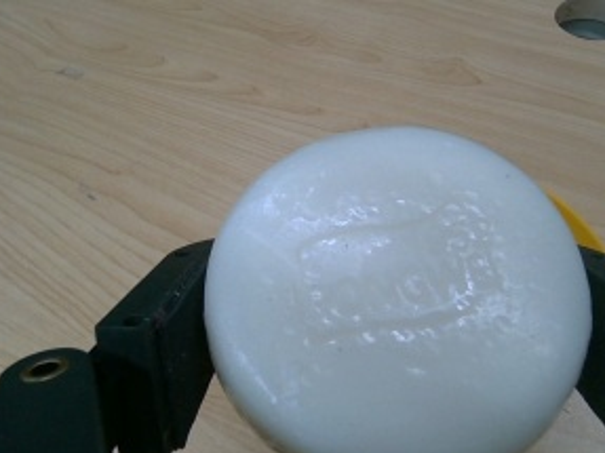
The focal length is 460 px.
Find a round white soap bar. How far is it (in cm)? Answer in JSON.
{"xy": [397, 317], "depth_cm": 7.1}
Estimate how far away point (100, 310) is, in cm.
22.9
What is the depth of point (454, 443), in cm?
6.6
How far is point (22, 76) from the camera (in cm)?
34.0
